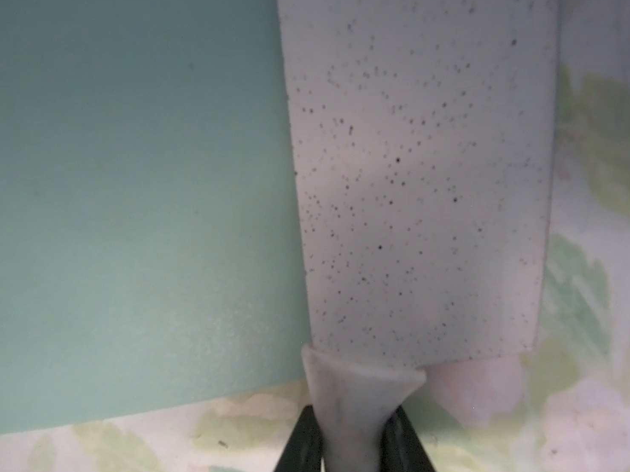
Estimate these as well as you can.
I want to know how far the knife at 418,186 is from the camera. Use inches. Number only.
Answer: 3.1
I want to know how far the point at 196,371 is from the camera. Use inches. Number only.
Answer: 3.9
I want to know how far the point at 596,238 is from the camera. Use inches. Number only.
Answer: 3.1
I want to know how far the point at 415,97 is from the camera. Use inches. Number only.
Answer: 2.9
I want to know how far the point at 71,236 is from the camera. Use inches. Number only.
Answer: 3.5
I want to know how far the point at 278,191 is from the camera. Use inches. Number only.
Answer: 3.3
